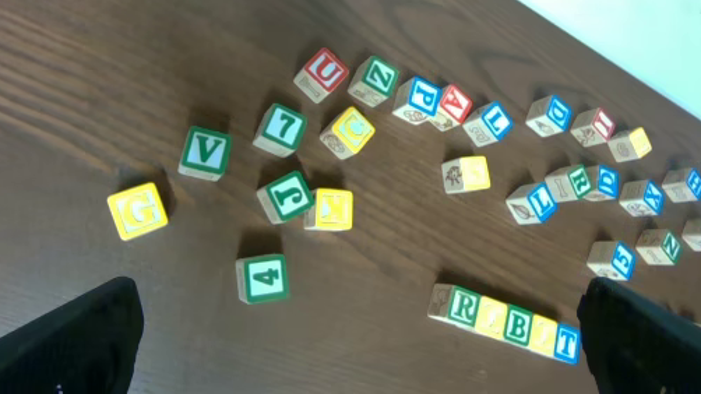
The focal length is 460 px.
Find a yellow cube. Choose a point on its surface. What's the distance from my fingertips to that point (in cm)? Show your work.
Where the fingertips would meet: at (351, 303), depth ≈ 9.5 cm
Yellow cube: at (134, 204), depth ≈ 29.7 cm
Forward = object depth − fingertip depth = 29.7 − 9.5 = 20.2 cm
Right of the fingertips ≈ -14.5 cm
Down from the fingertips ≈ 0.7 cm
Straight-line distance = √(forward² + right² + down²) = √(20.2² + (-14.5)² + 0.7²) = 24.9 cm
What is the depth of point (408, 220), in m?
0.412
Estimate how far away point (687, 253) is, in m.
0.565
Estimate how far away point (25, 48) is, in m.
0.318
